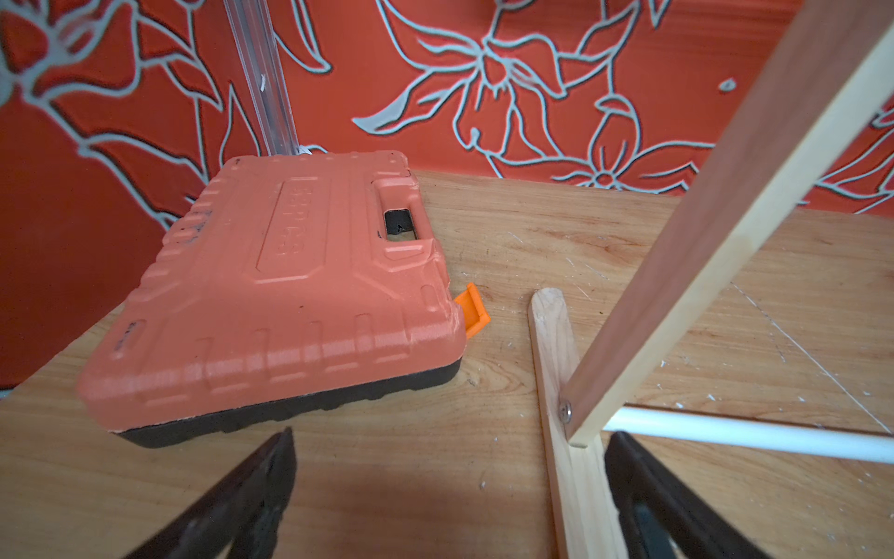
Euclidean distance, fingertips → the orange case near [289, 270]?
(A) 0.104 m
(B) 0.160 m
(B) 0.160 m
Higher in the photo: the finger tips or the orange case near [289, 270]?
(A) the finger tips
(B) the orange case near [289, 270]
(B) the orange case near [289, 270]
